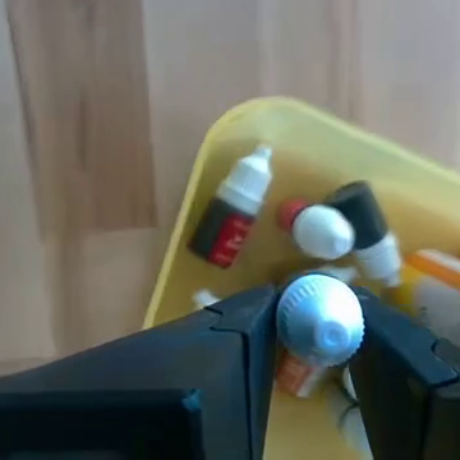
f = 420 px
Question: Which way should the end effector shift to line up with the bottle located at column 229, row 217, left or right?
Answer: For alignment with the bottle located at column 229, row 217, the direction of travel is left.

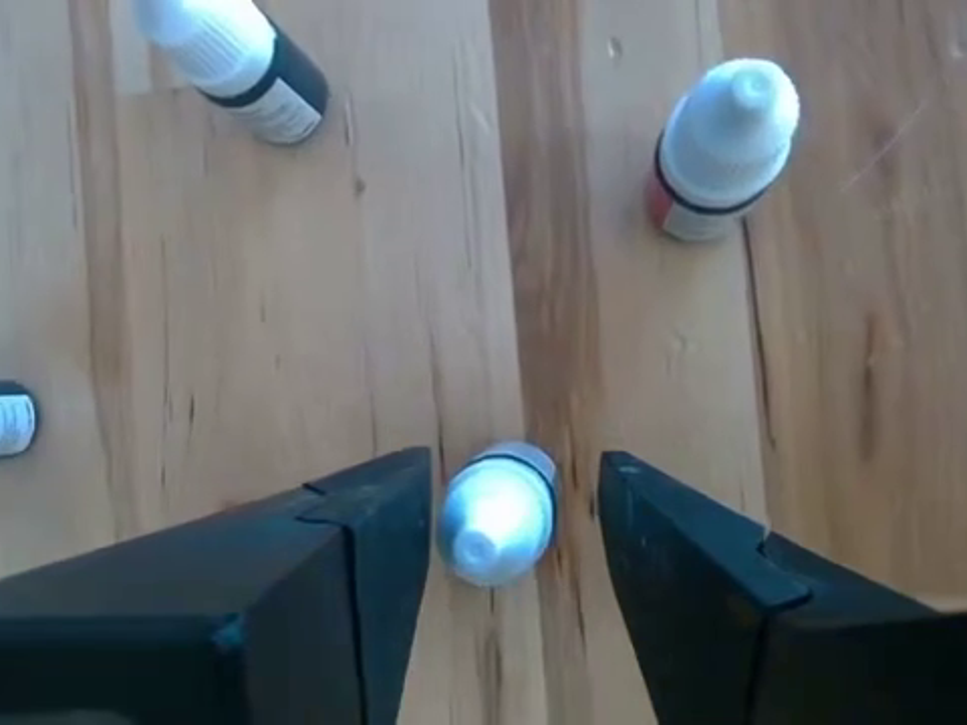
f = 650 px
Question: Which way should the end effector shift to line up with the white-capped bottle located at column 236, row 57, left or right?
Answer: For alignment with the white-capped bottle located at column 236, row 57, the direction of travel is left.

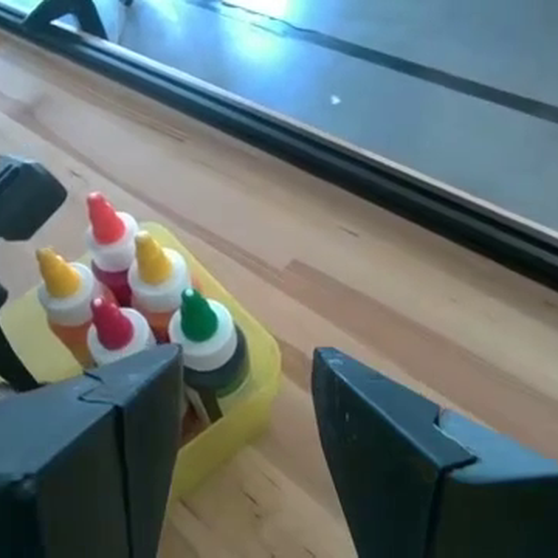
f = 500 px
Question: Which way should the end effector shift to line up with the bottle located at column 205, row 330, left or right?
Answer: For alignment with the bottle located at column 205, row 330, the direction of travel is left.

